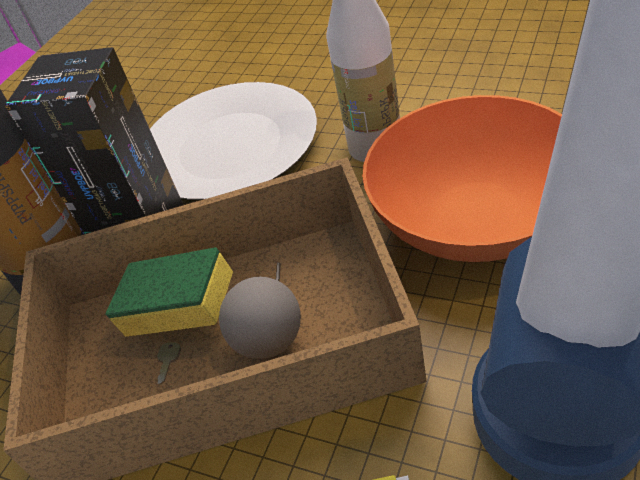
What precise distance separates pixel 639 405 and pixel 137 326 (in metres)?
0.384

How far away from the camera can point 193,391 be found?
478mm

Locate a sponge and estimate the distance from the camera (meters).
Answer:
(170,293), 0.557 meters

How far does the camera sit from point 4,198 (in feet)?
1.922

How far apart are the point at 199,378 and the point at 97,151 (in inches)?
8.27

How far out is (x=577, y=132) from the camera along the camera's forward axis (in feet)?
0.963

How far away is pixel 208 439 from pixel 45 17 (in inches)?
128.90

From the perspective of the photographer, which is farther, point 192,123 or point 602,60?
point 192,123

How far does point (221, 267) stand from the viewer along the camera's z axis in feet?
1.899

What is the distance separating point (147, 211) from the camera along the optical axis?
0.639 metres

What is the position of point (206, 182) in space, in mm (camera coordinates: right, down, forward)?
(-123, -62, 743)

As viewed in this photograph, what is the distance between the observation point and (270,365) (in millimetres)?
481

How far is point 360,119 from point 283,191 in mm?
125

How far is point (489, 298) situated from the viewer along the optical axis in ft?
1.899

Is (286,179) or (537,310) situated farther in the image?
(286,179)

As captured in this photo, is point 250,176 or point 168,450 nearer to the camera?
point 168,450

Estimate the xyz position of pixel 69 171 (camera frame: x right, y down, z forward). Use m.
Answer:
(-0.220, -0.060, 0.603)

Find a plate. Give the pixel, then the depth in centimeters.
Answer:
(233, 137), 79.7 centimeters

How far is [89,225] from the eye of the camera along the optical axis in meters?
0.652
